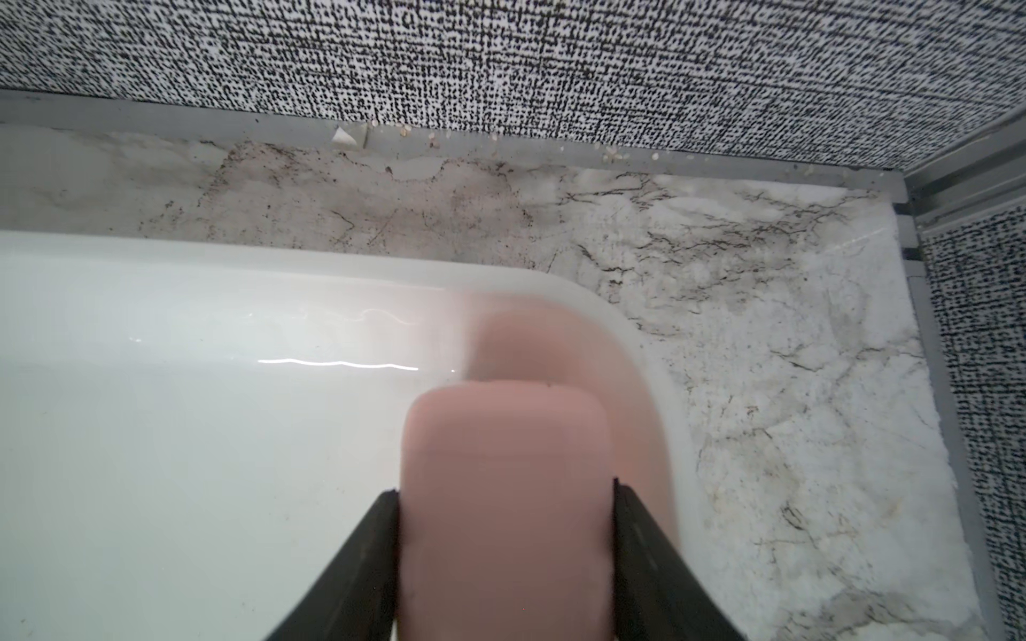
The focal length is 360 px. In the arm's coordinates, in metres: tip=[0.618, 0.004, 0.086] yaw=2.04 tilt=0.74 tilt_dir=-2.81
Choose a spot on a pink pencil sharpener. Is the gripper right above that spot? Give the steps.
Pink pencil sharpener: at (505, 433)
Going straight down, the gripper lands at: (502, 515)
Offset right in the image ≈ -0.002 m
Offset up in the image ≈ 0.020 m
Image right, in the arm's axes = (cos(yaw), sin(yaw)) = (cos(2.04), sin(2.04)) = (-0.452, 0.892)
Image up, in the arm's axes = (-sin(yaw), cos(yaw)) = (-0.892, -0.452)
Move = offset right × image right + offset up × image up = -0.002 × (-0.452, 0.892) + 0.020 × (-0.892, -0.452) = (-0.017, -0.011) m
Goal = tip + move = (0.618, 0.004) + (-0.017, -0.011) = (0.601, -0.007) m
Length of the move = √((-0.017)² + (-0.011)²) = 0.02025 m
Lined up (within 0.02 m)? 0.02025 ≥ 0.02, so no
